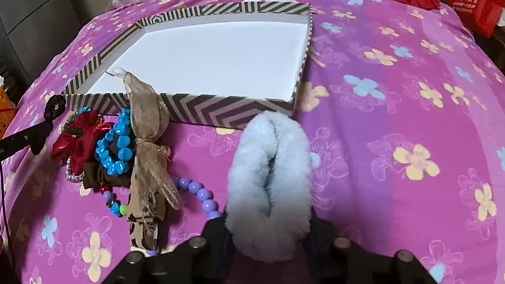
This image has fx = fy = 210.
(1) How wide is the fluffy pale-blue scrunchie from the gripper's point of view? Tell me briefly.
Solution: 3.8 centimeters or so.
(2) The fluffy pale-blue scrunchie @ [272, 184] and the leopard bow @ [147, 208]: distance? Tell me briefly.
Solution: About 7.4 centimeters, straight-line.
